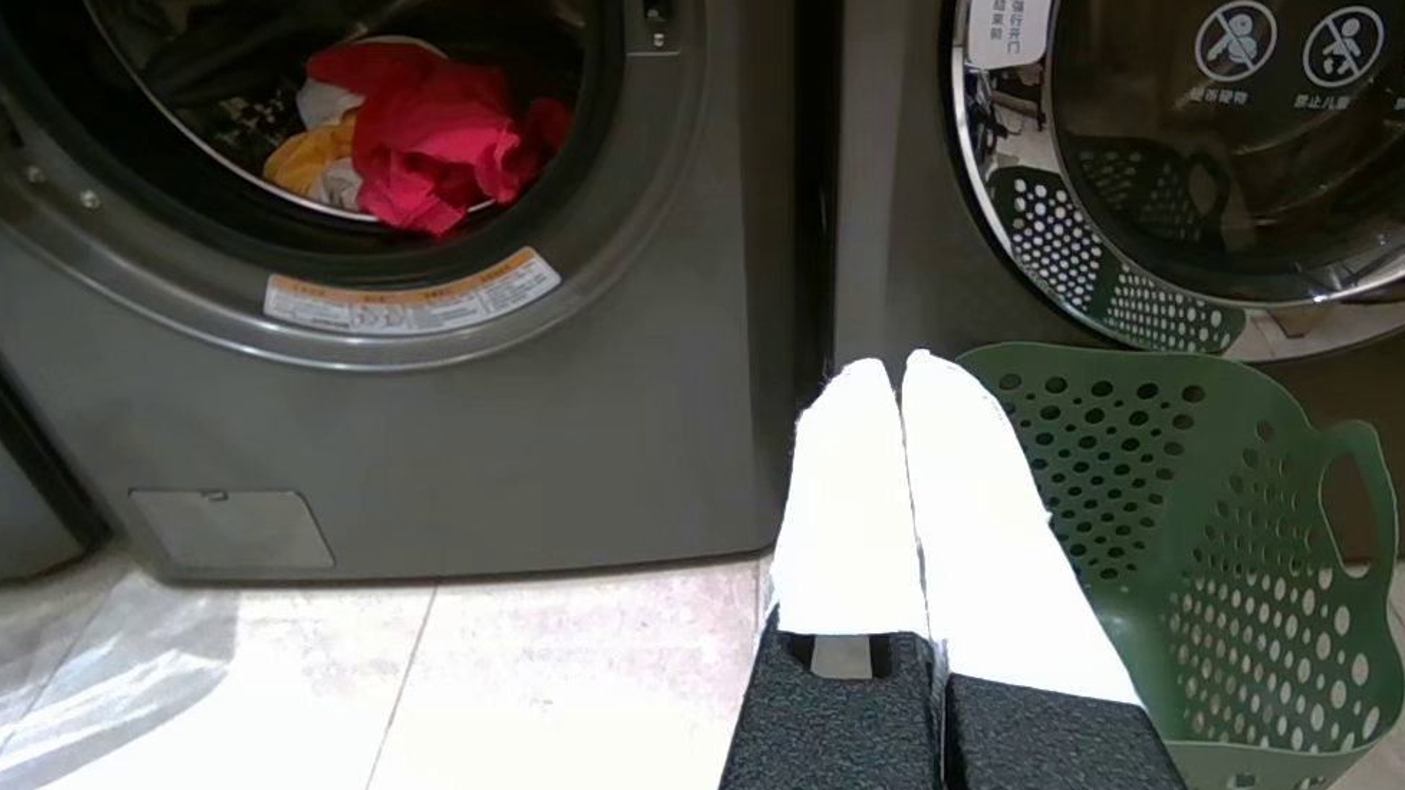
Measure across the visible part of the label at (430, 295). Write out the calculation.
True size ~ 23.2 cm
Edges: (266, 313), (559, 282)
Apparent size = sqrt((559 - 266)**2 + (313 - 282)**2) = 295 px
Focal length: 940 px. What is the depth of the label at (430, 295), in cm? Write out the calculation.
Distance = focal length * true size / apparent size = 940 * 23.2 / 295 = 73.9 cm
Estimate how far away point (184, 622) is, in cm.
91.8
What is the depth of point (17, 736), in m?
0.825
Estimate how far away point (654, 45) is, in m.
0.648
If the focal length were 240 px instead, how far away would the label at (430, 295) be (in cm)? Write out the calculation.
Distance = focal length * true size / apparent size = 240 * 23.2 / 295 = 18.9 cm
